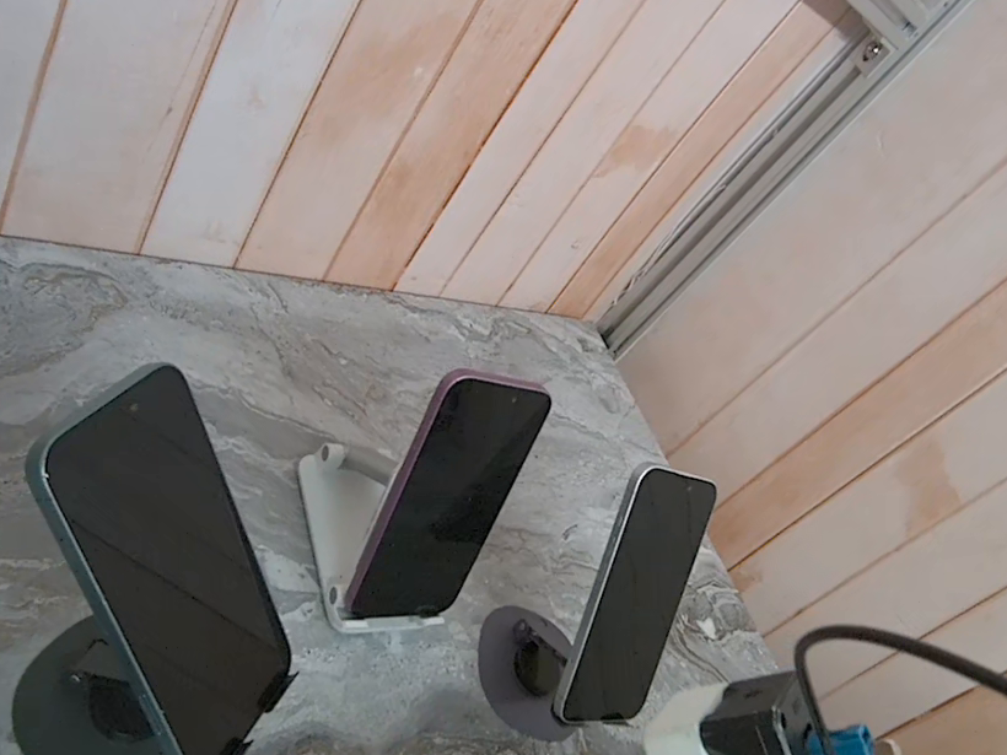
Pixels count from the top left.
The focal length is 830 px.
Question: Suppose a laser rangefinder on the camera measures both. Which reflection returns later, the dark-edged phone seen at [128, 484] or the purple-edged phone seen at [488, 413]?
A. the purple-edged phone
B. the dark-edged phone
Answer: A

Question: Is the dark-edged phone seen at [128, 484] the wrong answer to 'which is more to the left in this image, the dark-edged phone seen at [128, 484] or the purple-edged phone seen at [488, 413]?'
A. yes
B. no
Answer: B

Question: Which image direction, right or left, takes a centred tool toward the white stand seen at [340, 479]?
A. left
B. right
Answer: A

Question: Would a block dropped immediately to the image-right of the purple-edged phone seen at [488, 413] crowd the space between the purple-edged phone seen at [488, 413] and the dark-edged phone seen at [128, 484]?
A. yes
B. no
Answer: B

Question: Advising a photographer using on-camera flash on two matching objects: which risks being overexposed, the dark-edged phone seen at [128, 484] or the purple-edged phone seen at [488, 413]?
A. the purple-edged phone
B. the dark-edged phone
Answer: B

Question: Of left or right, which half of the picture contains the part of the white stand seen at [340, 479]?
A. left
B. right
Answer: A

